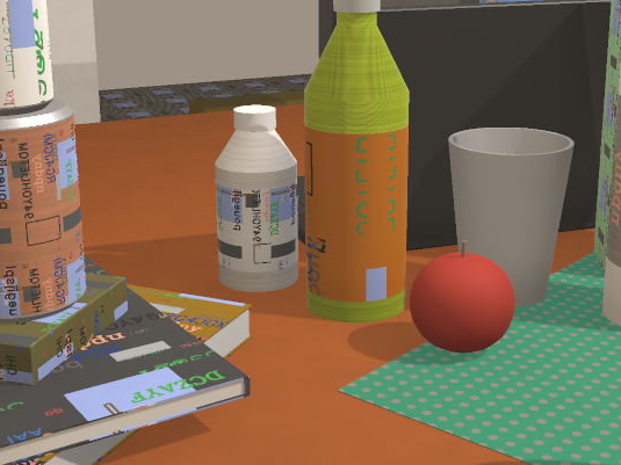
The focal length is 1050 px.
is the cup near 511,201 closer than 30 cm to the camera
Nope
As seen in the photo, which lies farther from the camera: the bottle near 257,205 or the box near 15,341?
The bottle
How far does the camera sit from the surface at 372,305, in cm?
70.1 cm
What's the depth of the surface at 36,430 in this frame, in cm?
49.8 cm
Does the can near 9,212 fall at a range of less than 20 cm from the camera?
Nope
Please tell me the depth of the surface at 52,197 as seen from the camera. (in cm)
55.2 cm
